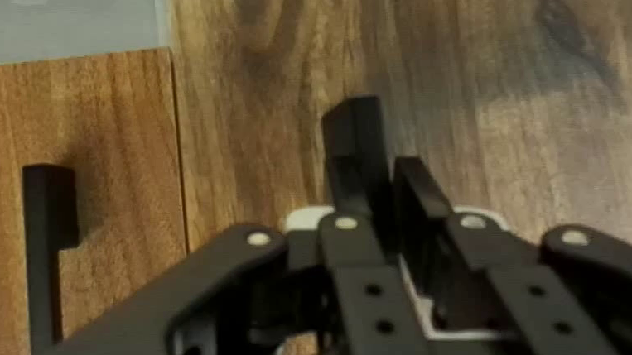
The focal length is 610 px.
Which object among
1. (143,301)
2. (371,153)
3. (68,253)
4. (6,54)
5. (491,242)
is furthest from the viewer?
(6,54)

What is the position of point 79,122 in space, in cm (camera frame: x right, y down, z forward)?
(-10.0, -2.3, 24.7)

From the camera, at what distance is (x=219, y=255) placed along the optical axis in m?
0.114

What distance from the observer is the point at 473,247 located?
0.406ft

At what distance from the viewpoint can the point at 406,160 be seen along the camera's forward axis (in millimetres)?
167

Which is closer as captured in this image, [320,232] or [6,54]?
[320,232]

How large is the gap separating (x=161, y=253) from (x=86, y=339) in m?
0.156

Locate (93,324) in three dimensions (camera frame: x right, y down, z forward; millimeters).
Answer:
(-35, 23, 95)

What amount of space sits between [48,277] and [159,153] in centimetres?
6.4

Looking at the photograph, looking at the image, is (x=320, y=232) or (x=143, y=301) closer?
(x=143, y=301)

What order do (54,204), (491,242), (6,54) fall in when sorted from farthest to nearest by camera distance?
(6,54) → (54,204) → (491,242)

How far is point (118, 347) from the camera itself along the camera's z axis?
90 millimetres

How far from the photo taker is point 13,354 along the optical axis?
24.2cm

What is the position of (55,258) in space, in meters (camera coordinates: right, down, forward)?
(-0.096, 0.030, 0.218)

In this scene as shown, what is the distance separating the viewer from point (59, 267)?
0.722 feet

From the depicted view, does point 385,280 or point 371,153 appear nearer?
point 385,280

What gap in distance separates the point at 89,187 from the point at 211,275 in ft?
0.517

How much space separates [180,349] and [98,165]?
16.9 cm

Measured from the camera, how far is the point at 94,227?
245 millimetres

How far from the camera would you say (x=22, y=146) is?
0.247 metres

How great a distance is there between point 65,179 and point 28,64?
58 mm

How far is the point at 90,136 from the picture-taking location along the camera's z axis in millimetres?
247

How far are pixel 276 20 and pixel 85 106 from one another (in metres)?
0.093
